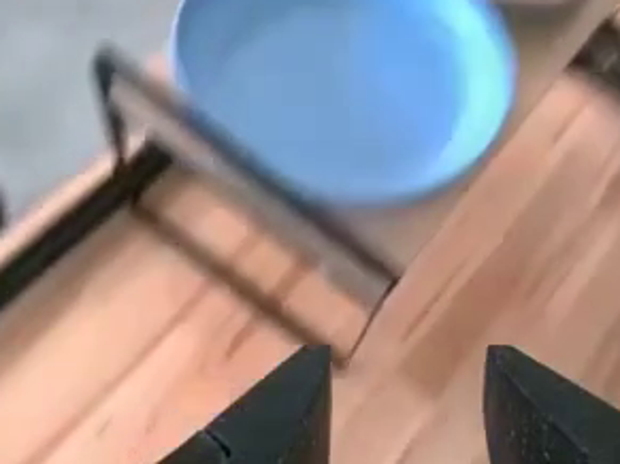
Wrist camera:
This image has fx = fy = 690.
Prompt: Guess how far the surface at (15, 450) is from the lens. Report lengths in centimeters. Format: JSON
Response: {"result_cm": 44.6}

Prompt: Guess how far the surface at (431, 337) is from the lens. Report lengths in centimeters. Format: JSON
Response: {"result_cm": 51.8}

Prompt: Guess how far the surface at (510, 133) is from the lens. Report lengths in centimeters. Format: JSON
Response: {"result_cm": 43.1}

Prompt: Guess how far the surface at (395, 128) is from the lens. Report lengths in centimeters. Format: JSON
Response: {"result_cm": 40.9}

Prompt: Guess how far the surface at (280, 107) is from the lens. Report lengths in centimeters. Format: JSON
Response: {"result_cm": 41.4}

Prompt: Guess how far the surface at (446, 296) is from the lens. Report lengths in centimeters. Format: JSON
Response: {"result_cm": 53.7}

